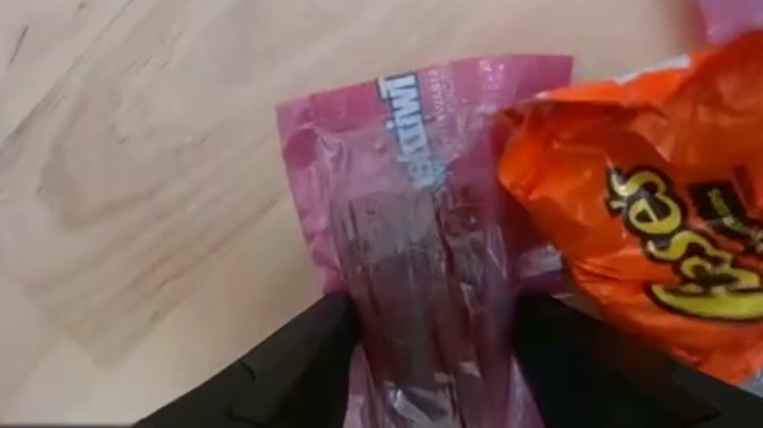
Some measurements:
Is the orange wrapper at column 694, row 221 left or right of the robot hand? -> right
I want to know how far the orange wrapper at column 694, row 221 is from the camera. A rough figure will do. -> ~74 millimeters
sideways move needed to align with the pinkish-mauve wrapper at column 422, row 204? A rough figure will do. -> 4 millimeters left
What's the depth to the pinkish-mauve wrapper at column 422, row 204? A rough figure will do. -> ~89 millimeters
